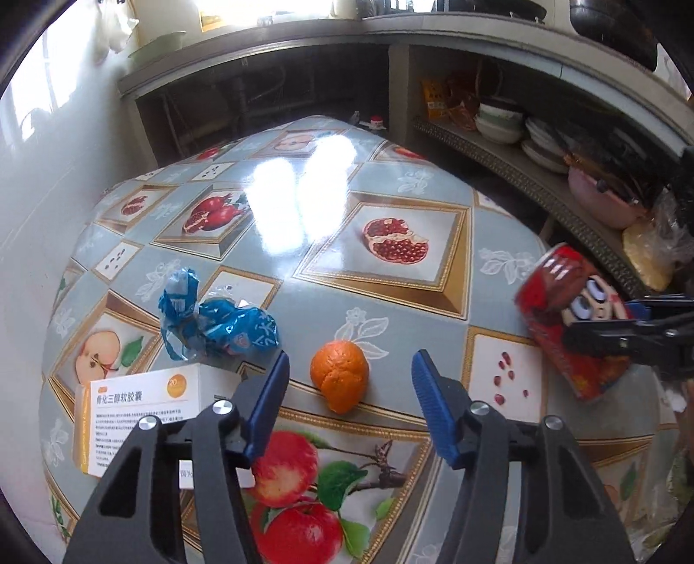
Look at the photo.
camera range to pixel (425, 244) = 22.1 cm.
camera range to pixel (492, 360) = 15.3 cm.
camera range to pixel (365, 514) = 10.4 cm.
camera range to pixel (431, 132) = 79.6 cm.
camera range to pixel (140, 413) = 10.7 cm.
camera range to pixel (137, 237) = 26.5 cm.
